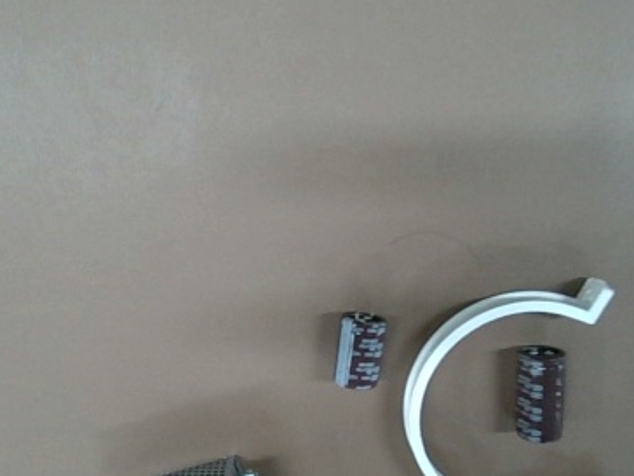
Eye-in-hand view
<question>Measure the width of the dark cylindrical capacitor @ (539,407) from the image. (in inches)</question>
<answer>roughly 1.1 inches</answer>
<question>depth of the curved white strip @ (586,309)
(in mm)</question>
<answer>roughly 436 millimetres</answer>
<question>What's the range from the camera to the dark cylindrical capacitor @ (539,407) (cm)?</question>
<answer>roughly 45.1 centimetres</answer>
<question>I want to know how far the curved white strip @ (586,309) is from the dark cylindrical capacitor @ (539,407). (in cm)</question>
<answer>roughly 7.1 centimetres</answer>
